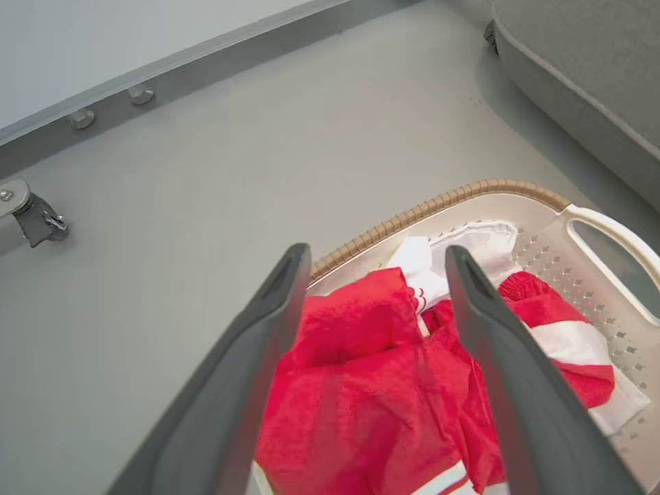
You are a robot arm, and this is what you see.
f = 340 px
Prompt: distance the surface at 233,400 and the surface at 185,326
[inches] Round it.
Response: 14 inches

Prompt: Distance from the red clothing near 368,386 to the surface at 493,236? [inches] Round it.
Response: 7 inches

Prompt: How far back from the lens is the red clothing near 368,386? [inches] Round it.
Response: 8 inches

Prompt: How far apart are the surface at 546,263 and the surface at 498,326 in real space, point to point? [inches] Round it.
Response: 10 inches

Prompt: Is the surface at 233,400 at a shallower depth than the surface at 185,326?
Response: yes

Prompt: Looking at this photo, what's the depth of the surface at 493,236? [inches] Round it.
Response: 11 inches

